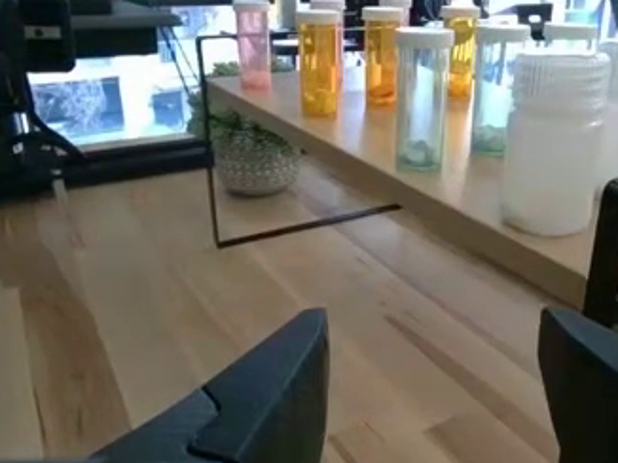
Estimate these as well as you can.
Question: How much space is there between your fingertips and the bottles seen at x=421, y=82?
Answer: 181 mm

